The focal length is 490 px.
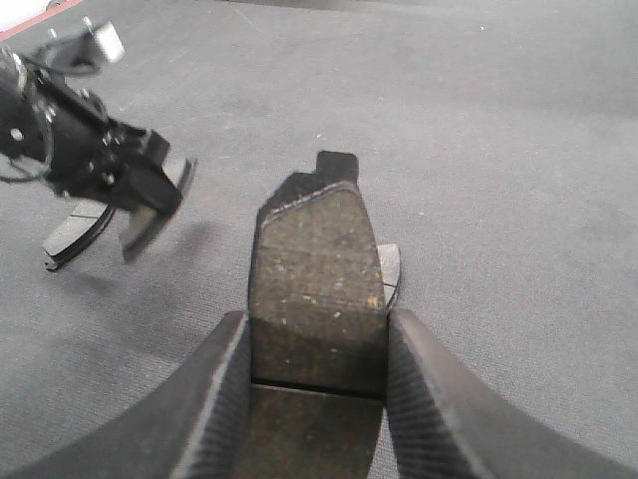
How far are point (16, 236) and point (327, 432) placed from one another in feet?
1.571

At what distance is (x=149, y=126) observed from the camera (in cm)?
63.3

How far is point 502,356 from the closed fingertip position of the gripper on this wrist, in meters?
0.290

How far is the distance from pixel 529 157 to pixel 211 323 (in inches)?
15.35

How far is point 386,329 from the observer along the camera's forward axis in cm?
11.6

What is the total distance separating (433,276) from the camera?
0.424m

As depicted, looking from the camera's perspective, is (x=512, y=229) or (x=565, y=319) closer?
(x=565, y=319)

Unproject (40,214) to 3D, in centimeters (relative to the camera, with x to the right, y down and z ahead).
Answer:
(-28.5, -1.0, 51.2)

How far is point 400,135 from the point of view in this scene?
59.6 cm

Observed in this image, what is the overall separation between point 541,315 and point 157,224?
0.317 m

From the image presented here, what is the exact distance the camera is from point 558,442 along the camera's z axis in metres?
0.066

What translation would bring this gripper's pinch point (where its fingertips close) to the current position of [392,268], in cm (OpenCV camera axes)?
(6.4, 0.8, 29.5)

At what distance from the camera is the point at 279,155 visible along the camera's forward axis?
57.4cm

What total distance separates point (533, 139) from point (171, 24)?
668mm

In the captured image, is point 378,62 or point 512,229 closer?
point 512,229

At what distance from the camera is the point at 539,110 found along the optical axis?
2.054 ft

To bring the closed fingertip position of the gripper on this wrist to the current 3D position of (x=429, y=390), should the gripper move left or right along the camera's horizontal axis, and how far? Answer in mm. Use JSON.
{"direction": "right", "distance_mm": 19}

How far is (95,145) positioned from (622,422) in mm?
406

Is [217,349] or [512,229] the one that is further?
[512,229]

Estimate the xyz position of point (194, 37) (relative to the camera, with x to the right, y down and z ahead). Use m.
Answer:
(-0.210, -0.324, 0.855)

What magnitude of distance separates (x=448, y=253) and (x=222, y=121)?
0.347 meters

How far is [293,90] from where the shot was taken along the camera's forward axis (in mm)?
692

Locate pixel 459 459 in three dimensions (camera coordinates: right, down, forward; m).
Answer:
(0.019, 0.032, 0.067)

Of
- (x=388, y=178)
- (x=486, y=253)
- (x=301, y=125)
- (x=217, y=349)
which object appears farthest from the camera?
(x=301, y=125)

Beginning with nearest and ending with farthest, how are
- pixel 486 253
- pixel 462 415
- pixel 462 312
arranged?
pixel 462 415
pixel 462 312
pixel 486 253

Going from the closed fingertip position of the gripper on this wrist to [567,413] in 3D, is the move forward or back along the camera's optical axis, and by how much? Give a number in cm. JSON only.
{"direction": "forward", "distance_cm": 21.2}

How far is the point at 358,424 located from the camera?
4.64 inches
